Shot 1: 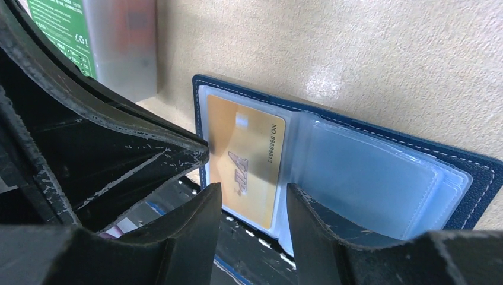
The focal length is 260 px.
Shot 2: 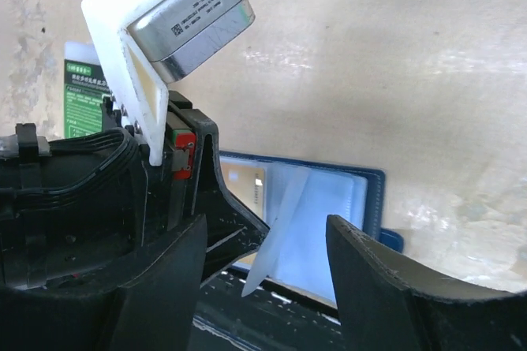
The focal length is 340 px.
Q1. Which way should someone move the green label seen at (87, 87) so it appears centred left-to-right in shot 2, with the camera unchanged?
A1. Right.

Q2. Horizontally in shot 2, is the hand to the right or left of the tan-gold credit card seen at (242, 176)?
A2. Right.

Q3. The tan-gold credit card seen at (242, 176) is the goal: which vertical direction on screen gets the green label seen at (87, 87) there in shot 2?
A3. Down.

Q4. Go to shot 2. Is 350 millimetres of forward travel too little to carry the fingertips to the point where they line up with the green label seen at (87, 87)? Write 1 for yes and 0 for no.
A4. 0

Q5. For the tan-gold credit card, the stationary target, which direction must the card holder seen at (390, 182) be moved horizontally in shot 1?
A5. Left.

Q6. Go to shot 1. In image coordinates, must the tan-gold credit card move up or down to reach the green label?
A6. Up.

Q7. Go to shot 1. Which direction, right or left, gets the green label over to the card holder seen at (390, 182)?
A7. Right.

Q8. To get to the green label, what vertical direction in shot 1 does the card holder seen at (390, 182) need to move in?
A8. Up.

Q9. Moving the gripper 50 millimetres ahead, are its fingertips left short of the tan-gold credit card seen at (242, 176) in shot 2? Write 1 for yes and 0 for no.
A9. 1

